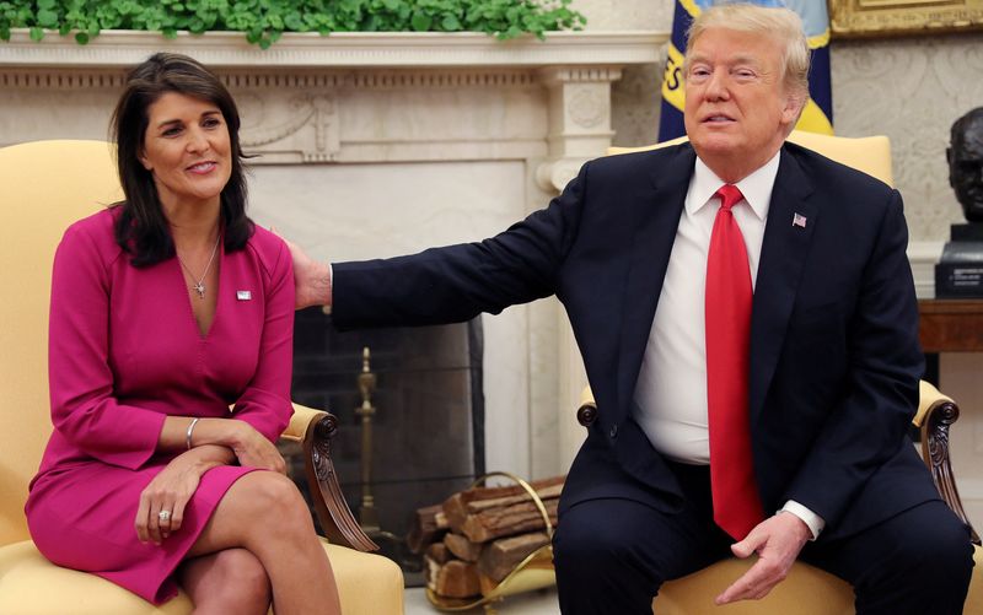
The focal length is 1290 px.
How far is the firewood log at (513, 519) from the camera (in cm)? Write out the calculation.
Endpoints: (459, 531), (556, 509)
Actual span ~ 27.7 cm
Apparent span = sqrt((556 - 459)**2 + (531 - 509)**2) = 99 px
Depth = focal length * actual span / apparent span = 1290 * 27.7 / 99 = 360.9 cm
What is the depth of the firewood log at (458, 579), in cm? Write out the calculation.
Endpoints: (429, 583), (480, 583)
Actual span ~ 14.5 cm
Apparent span = 480 - 429 = 51 px
Depth = focal length * actual span / apparent span = 1290 * 14.5 / 51 = 366.8 cm
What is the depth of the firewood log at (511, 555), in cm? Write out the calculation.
Endpoints: (482, 575), (539, 532)
Actual span ~ 19.9 cm
Apparent span = sqrt((539 - 482)**2 + (575 - 532)**2) = 71 px
Depth = focal length * actual span / apparent span = 1290 * 19.9 / 71 = 361.6 cm
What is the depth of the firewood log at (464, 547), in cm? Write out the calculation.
Endpoints: (443, 538), (478, 556)
Actual span ~ 11.3 cm
Apparent span = sqrt((478 - 443)**2 + (556 - 538)**2) = 39 px
Depth = focal length * actual span / apparent span = 1290 * 11.3 / 39 = 373.8 cm
